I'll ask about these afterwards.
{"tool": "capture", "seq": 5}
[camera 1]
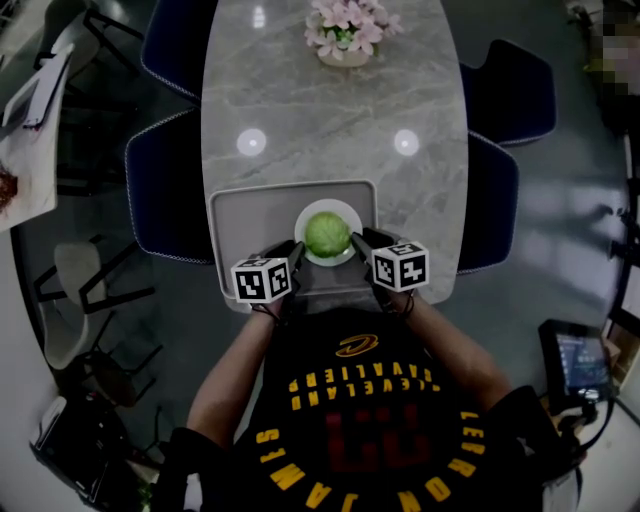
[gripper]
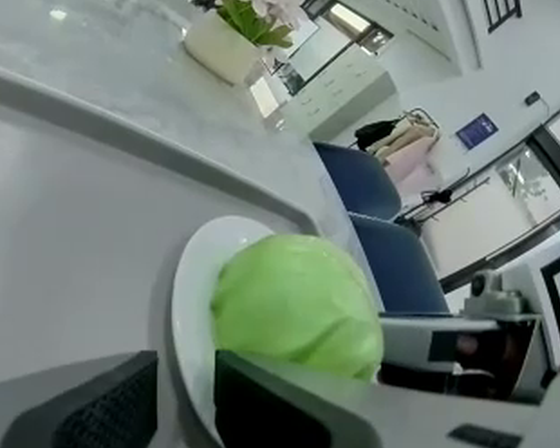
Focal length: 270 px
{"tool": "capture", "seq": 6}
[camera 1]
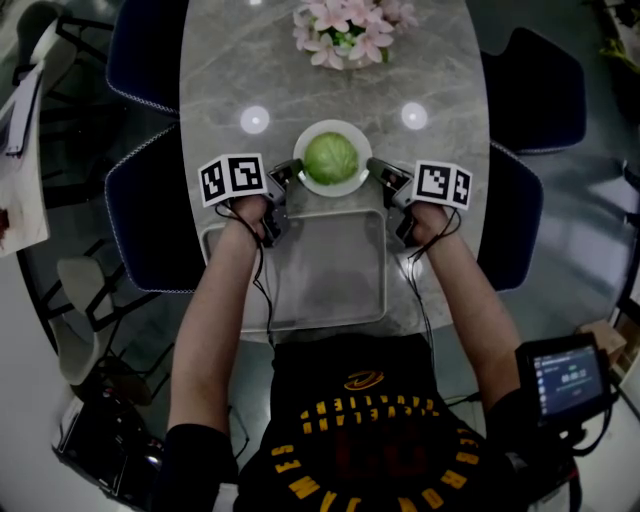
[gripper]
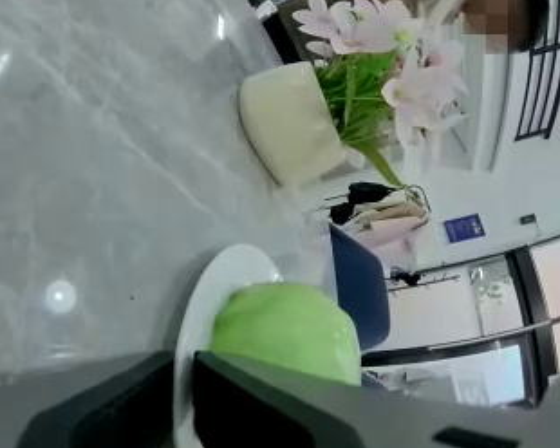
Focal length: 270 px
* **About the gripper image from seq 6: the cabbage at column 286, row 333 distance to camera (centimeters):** 12.9
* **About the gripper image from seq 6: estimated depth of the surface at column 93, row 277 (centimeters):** 7.5
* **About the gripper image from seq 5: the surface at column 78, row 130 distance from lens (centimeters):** 12.7
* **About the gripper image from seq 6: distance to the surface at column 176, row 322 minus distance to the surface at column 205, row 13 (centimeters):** -13.2
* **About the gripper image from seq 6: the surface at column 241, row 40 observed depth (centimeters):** 34.8
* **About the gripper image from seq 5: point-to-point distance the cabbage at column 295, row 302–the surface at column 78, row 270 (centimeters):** 10.5
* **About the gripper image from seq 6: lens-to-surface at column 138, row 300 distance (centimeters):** 9.2
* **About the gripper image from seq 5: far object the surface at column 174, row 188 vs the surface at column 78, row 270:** surface at column 174, row 188
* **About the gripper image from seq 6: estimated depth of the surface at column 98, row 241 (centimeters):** 8.0
